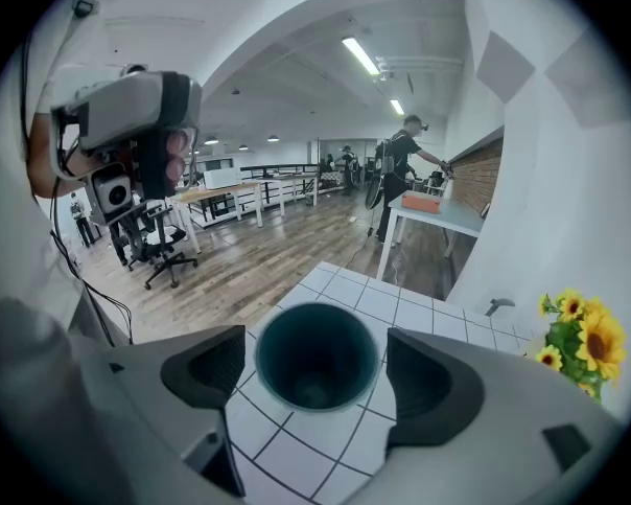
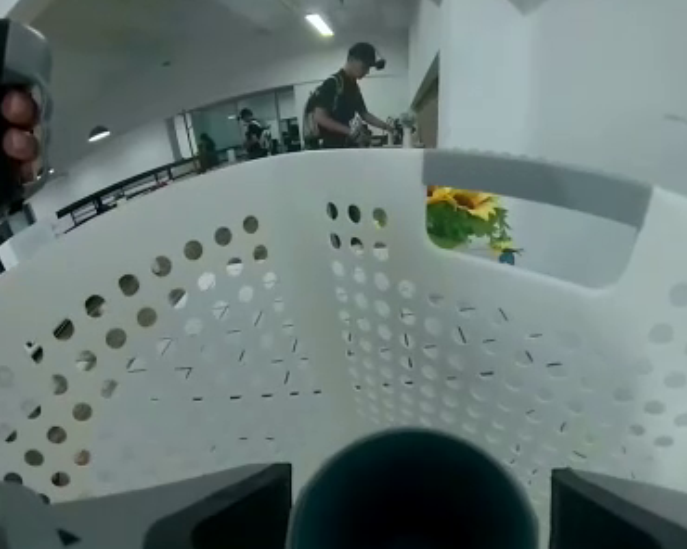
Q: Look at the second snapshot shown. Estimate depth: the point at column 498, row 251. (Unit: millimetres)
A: 348 mm.
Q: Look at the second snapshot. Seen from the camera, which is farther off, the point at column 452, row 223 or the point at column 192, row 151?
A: The point at column 192, row 151.
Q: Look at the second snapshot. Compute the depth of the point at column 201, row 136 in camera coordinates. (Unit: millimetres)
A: 5368 mm.
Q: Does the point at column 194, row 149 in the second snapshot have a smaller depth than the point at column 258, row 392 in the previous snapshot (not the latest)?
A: No.
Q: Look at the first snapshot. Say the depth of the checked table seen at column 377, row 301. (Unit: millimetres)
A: 292 mm.
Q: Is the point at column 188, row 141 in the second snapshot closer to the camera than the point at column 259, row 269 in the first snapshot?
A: No.
